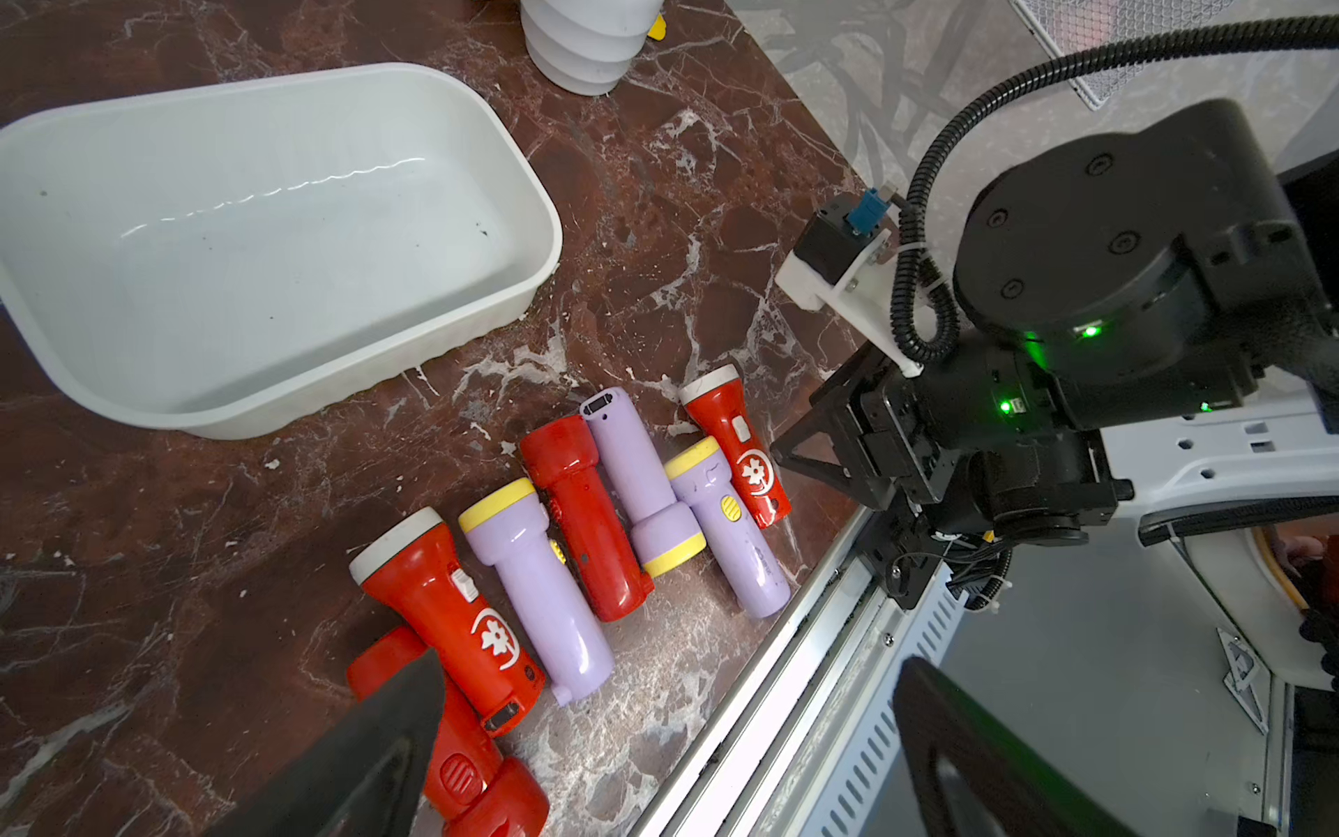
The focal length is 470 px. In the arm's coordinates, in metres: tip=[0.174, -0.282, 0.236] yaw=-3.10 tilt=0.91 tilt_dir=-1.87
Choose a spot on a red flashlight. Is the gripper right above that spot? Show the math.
Red flashlight: at (560, 455)
Going straight down, the gripper lands at: (526, 637)
Error right in the image ≈ 0.007 m
Error up in the image ≈ 0.098 m
Image right, in the arm's axes = (cos(yaw), sin(yaw)) = (cos(-3.10), sin(-3.10)) = (-0.999, -0.042)
Image up, in the arm's axes = (-sin(yaw), cos(yaw)) = (0.042, -0.999)
Move = error right × image right + error up × image up = 0.007 × (-0.999, -0.042) + 0.098 × (0.042, -0.999) = (-0.003, -0.098) m
New position = tip + move = (0.174, -0.282) + (-0.003, -0.098) = (0.171, -0.380) m
Distance to move = √((-0.003)² + (-0.098)²) = 0.098 m
Lined up (within 0.02 m)? 0.098 ≥ 0.02, so no
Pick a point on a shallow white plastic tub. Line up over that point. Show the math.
Shallow white plastic tub: at (258, 242)
Going straight down, the gripper lands at: (526, 637)
Error right in the image ≈ -0.185 m
Error up in the image ≈ 0.216 m
Image right, in the arm's axes = (cos(yaw), sin(yaw)) = (cos(-3.10), sin(-3.10)) = (-0.999, -0.042)
Image up, in the arm's axes = (-sin(yaw), cos(yaw)) = (0.042, -0.999)
Move = error right × image right + error up × image up = -0.185 × (-0.999, -0.042) + 0.216 × (0.042, -0.999) = (0.194, -0.208) m
New position = tip + move = (0.174, -0.282) + (0.194, -0.208) = (0.368, -0.490) m
Distance to move = √(0.194² + (-0.208)²) = 0.284 m
Lined up already (within 0.02 m)? 0.284 ≥ 0.02, so no
